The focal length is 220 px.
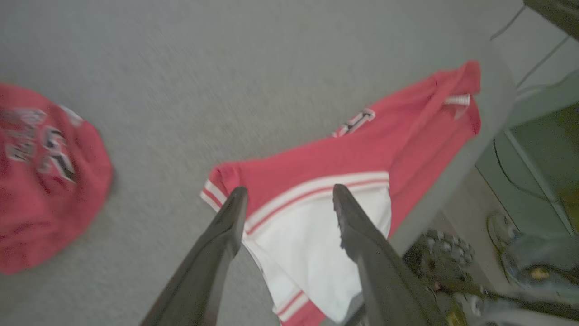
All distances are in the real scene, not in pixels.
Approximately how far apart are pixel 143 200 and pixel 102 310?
0.082 meters

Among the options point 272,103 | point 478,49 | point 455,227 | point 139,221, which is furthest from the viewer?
point 455,227

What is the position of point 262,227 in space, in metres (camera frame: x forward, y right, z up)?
(0.190, -0.023, -0.047)

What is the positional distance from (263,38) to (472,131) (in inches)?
13.71

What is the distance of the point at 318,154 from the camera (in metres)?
0.222

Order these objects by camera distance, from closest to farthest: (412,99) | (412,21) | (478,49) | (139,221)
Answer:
(139,221) < (412,99) < (412,21) < (478,49)

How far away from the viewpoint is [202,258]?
0.067m

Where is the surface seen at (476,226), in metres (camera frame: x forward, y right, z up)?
(0.849, 0.739, -0.211)

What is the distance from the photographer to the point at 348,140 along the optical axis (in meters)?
0.238

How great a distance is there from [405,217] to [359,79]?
0.186 meters

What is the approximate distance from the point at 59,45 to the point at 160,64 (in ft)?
0.292

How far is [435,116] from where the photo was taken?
0.309 m

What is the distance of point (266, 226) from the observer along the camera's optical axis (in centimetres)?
19.1

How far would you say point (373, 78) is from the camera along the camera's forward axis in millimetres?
297

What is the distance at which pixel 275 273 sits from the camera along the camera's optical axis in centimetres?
18.8

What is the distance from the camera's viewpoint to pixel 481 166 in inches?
37.63

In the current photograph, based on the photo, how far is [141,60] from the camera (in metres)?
0.205

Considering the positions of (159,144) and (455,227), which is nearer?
(159,144)

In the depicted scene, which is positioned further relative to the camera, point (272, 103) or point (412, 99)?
point (412, 99)

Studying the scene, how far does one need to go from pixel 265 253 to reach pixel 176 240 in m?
0.073

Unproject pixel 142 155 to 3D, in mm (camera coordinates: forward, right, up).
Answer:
(183, -123, 15)

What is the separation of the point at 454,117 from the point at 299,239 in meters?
0.304

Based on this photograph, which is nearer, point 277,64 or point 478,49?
point 277,64
